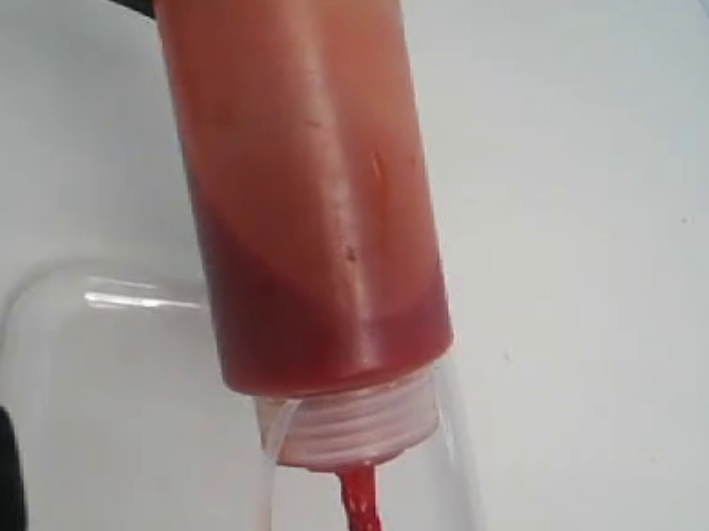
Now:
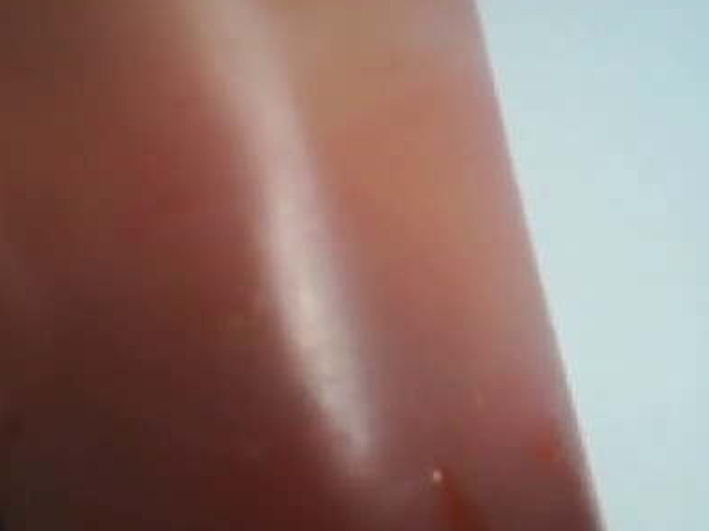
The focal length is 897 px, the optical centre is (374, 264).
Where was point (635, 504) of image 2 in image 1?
[534, 347]
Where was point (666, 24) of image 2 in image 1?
[634, 39]
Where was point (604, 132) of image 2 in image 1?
[566, 110]
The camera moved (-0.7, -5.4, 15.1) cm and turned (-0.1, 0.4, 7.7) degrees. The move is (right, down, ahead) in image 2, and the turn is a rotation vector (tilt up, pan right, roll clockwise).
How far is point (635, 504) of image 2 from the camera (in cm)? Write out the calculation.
Same point in image 1: (534, 347)
Lens distortion: small
Corrected for the turn = (534, 347) rotated by (0.1, -0.4, -7.7) degrees = (537, 324)
Disparity in y = 324 − 504 = -180 px
Pixels from centre = 324 − 264 = 60 px
Depth = (focal length × move down − pixels from centre × move ahead) / disparity = (897 × (-5.4) − 60 × 15.1) / (-180) = (-4843.8 − 906) / (-180) = -5749.8 / (-180) = 31.9 cm
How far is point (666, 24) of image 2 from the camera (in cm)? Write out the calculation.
Same point in image 1: (634, 39)
Lens distortion: small
Corrected for the turn = (634, 39) rotated by (0.1, -0.4, -7.7) degrees = (595, 5)
Disparity in x = 595 − 666 = -71 px
Pixels from centre = 595 − 374 = 221 px
Depth = (focal length × move right − pixels from centre × move ahead) / disparity = (897 × (-0.7) − 221 × 15.1) / (-71) = (-627.9 − 3337.1) / (-71) = -3965 / (-71) = 55.8 cm
